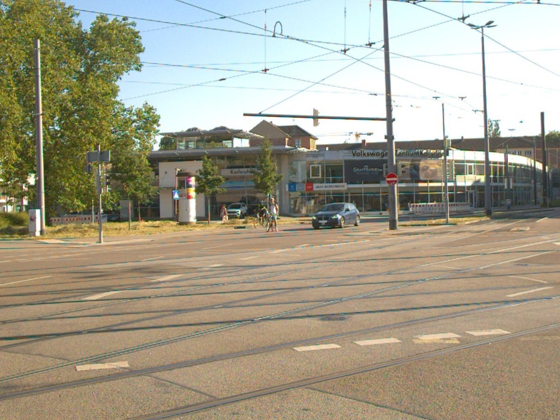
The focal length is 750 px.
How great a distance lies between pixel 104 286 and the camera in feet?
49.9

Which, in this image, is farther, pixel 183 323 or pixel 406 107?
pixel 406 107

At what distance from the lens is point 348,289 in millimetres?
13235

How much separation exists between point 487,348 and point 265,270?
10253 mm

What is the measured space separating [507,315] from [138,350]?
4705mm

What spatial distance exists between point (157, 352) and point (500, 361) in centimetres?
352

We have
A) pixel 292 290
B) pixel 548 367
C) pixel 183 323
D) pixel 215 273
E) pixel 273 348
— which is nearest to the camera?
pixel 548 367

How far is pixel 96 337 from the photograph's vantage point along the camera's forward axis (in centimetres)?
915

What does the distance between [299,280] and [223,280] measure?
1.59 m

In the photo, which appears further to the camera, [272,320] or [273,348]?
[272,320]

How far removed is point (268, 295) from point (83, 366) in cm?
542

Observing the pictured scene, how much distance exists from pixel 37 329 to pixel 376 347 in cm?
460

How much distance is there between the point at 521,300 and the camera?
11.1 meters

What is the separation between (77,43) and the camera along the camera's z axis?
62.0 metres

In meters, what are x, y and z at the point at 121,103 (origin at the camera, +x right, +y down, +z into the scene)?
(-13.66, -8.73, 65.24)

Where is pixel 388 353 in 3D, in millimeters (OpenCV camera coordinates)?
(1093, 1374, 7540)

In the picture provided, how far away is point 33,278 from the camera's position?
1765 cm

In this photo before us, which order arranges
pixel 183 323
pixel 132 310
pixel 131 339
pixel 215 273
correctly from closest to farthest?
pixel 131 339 → pixel 183 323 → pixel 132 310 → pixel 215 273

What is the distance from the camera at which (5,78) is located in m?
49.7

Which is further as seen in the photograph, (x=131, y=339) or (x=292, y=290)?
(x=292, y=290)

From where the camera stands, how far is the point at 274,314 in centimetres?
1049

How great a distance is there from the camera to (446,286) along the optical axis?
13.2 m

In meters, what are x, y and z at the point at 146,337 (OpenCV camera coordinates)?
(-1.55, 1.43, 8.93)
